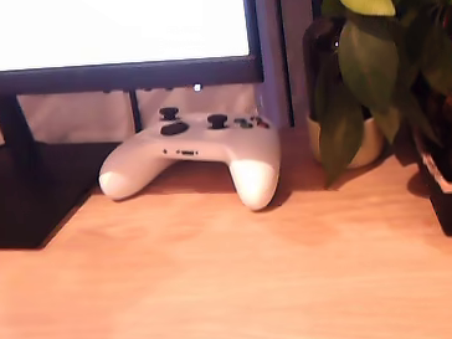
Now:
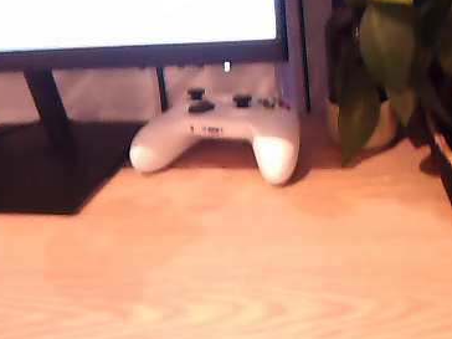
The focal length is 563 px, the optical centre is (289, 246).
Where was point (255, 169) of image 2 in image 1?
[233, 193]
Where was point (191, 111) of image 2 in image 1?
[164, 132]
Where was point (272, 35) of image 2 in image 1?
[245, 52]
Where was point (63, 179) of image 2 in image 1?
[29, 209]
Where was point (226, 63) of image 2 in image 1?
[197, 86]
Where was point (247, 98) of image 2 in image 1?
[223, 119]
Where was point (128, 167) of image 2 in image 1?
[98, 193]
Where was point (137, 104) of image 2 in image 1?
[108, 124]
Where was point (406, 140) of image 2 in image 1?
[393, 158]
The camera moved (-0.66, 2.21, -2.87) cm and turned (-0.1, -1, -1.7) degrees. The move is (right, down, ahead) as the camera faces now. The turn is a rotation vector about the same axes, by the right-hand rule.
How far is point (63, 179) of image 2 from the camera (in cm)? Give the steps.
Same point in image 1: (29, 209)
Lens distortion: small
Corrected for the turn = (29, 209) rotated by (0.1, 1, 1.7) degrees = (42, 201)
Disparity in y = 201 - 179 = 22 px
Pixels from centre = 201 - 246 = -45 px
Depth = (focal length * move down - pixels from centre * move ahead) / disparity = (563 * 2.21 - (-45) * (-2.87)) / 22 = (1244.23 - 129.15) / 22 = 1115.08 / 22 = 50.7 cm
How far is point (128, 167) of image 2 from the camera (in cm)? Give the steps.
Same point in image 1: (98, 193)
Lens distortion: small
Corrected for the turn = (98, 193) rotated by (0.1, 1, 1.7) degrees = (111, 187)
Disparity in y = 187 - 167 = 20 px
Pixels from centre = 187 - 246 = -59 px
Depth = (focal length * move down - pixels from centre * move ahead) / disparity = (563 * 2.21 - (-59) * (-2.87)) / 20 = (1244.23 - 169.33) / 20 = 1074.9 / 20 = 53.7 cm
